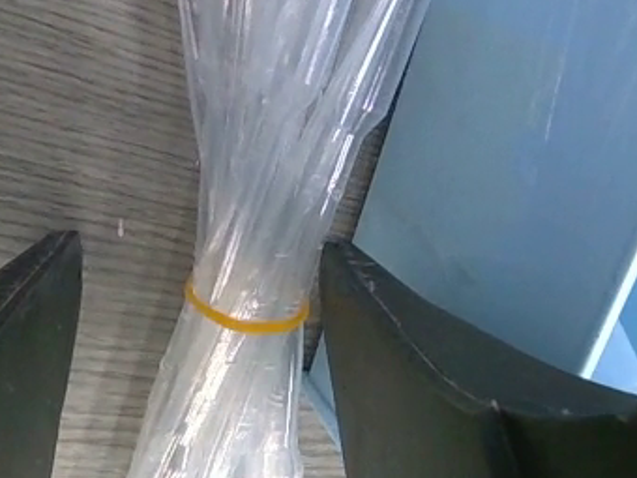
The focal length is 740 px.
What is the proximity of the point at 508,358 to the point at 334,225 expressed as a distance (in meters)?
0.084

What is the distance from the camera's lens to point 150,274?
0.516 ft

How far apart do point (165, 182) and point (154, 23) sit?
0.109 ft

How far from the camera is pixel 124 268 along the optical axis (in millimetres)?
154

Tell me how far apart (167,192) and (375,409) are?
0.220ft

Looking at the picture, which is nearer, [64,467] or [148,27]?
[148,27]

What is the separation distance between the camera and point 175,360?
0.510 ft

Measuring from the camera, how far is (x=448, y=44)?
149 millimetres

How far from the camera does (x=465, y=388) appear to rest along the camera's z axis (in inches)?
3.17

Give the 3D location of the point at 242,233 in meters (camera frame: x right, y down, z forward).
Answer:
(-0.015, -0.001, 0.145)

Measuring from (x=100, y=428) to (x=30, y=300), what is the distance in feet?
0.225

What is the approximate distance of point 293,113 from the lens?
0.140m

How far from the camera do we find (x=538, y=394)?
0.079m

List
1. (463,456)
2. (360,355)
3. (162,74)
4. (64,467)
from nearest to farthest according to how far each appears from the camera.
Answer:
(463,456), (360,355), (162,74), (64,467)

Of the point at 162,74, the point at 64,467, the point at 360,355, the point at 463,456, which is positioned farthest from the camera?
the point at 64,467

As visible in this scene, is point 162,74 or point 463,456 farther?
point 162,74

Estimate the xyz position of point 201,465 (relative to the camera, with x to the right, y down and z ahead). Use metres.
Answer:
(-0.025, 0.048, 0.158)

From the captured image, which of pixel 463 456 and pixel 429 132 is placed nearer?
pixel 463 456

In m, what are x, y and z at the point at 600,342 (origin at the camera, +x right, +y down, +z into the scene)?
(0.040, 0.015, 0.114)

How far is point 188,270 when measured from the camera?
16.1 centimetres

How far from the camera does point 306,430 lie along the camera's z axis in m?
0.199

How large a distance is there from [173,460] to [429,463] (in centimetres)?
8.9
